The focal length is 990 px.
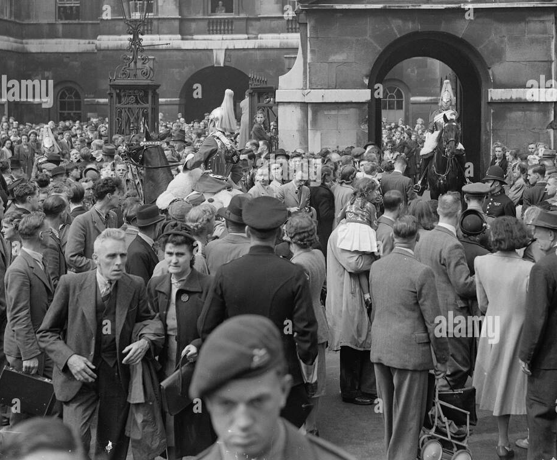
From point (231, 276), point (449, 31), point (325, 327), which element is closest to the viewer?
point (231, 276)

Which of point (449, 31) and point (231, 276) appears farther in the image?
point (449, 31)

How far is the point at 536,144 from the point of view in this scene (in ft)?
69.1

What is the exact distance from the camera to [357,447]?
8407 millimetres

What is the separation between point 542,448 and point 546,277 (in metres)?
1.31

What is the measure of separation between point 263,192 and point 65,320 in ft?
18.7

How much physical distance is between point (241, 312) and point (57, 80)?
3785cm

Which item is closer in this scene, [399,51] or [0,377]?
[0,377]

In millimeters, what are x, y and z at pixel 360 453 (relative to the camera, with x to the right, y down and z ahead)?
(681, 1842, 8236)

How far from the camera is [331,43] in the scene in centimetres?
2207

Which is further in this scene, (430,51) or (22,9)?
(22,9)

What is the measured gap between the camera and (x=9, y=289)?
24.9 feet

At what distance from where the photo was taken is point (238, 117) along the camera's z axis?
3983 cm

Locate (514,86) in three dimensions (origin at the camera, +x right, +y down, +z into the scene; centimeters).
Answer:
(529, -321, 2209)

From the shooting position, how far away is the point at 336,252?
374 inches

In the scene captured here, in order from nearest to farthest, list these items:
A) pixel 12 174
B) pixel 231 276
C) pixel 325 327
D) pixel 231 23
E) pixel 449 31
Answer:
pixel 231 276 → pixel 325 327 → pixel 12 174 → pixel 449 31 → pixel 231 23

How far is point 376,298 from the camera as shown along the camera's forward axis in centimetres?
750

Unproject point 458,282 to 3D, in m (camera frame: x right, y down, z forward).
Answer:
(1.55, 0.45, 8.57)

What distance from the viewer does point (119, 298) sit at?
680 centimetres

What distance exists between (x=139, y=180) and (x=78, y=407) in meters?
7.81

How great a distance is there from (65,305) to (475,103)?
743 inches

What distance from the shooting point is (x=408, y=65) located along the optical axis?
4103 cm

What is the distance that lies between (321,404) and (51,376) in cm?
306
